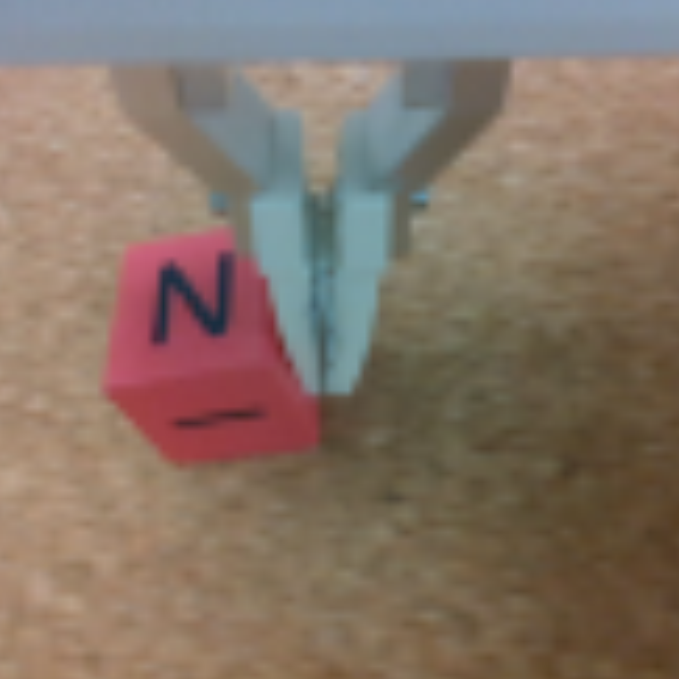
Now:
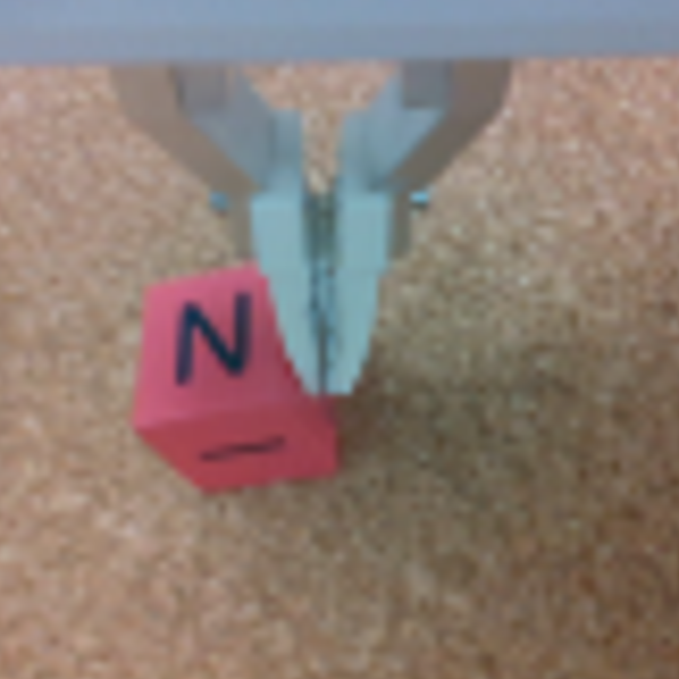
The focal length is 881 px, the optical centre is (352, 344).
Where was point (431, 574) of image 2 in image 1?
[48, 580]
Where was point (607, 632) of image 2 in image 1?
[197, 620]
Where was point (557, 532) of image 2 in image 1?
[166, 530]
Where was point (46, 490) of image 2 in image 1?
out of view
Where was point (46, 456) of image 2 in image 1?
out of view
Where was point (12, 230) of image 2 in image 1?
out of view
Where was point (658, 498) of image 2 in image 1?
[257, 490]
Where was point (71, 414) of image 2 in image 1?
out of view
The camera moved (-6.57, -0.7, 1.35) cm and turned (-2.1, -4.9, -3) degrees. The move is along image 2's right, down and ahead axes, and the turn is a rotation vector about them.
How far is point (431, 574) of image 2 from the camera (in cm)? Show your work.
Match in image 1: (48, 580)
Lens distortion: small
Corrected for the turn = (48, 580) rotated by (2.1, 4.9, 3) degrees = (122, 526)
Parallax in x = 122 − 431 = -309 px
Pixels from centre = 122 − 352 = -230 px
Depth = (focal length × move right − pixels from centre × move ahead) / parallax = (881 × (-6.57) − (-230) × 1.35) / (-309) = (-5788.17 − (-310.5)) / (-309) = -5477.67 / (-309) = 17.7 cm
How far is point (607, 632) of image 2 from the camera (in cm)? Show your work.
Match in image 1: (197, 620)
Lens distortion: small
Corrected for the turn = (197, 620) rotated by (2.1, 4.9, 3) degrees = (262, 576)
Parallax in x = 262 − 607 = -345 px
Pixels from centre = 262 − 352 = -90 px
Depth = (focal length × move right − pixels from centre × move ahead) / parallax = (881 × (-6.57) − (-90) × 1.35) / (-345) = (-5788.17 − (-121.5)) / (-345) = -5666.67 / (-345) = 16.4 cm
